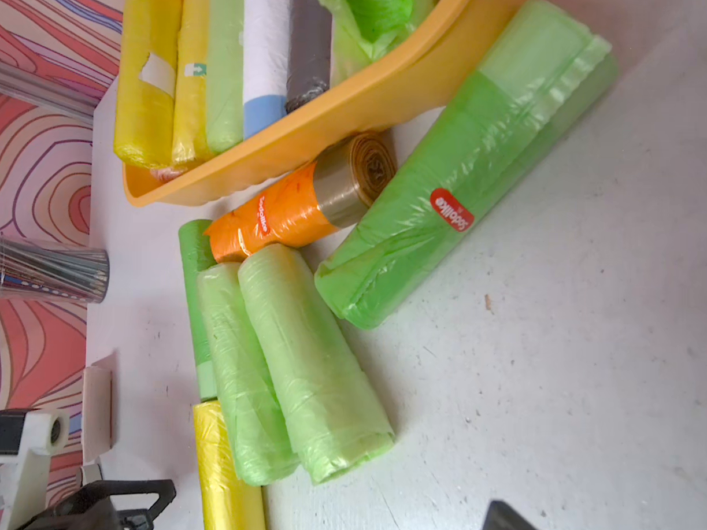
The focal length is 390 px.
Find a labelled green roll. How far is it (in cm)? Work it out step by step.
Location: (266, 462)
Opposite edges: (208, 269), (271, 481)
Size in pixels = √((271 - 208)² + (481 - 269)²) = 221 px
Actual size ≈ 14.5 cm
Distance = focal length · actual size / size in pixels = 390 · 14.5 / 221 = 25.6 cm
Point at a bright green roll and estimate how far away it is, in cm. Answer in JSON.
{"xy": [547, 69], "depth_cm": 14.4}
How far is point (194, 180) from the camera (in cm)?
27.4
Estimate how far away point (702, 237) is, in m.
0.14
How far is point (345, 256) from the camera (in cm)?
20.8
